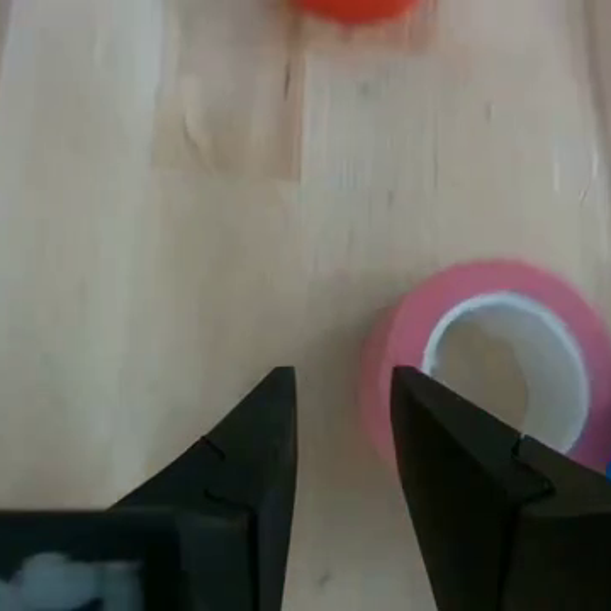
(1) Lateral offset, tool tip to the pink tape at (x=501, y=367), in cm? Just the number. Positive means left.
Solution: -4.4
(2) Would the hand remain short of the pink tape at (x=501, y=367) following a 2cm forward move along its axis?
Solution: Yes.
